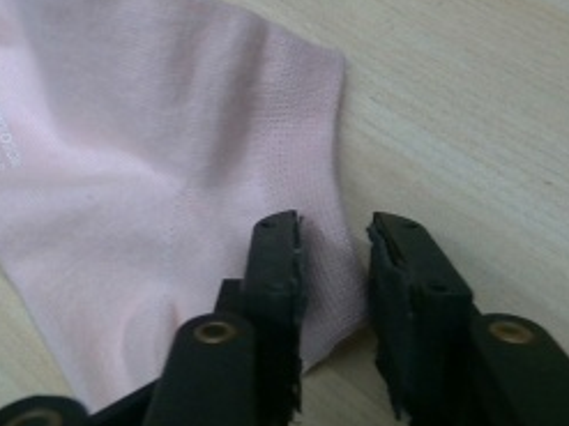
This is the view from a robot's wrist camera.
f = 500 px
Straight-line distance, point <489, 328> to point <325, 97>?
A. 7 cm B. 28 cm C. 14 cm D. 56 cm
A
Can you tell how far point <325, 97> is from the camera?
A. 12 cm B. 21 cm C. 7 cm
A
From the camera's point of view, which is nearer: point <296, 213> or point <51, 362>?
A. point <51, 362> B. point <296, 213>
B
